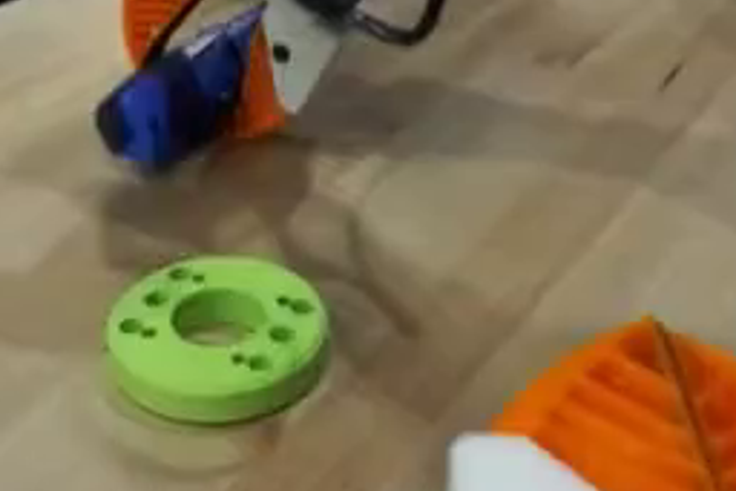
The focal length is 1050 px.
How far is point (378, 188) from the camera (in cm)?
55.7
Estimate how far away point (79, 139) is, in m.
0.581
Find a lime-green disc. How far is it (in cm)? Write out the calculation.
Location: (217, 328)
Edge pixels: (104, 340), (326, 340)
Apparent span = 326 - 104 = 222 px
Actual span ≈ 8.8 cm
Depth = focal length × actual span / apparent span = 1050 × 8.8 / 222 = 41.6 cm
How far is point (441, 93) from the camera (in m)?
0.648
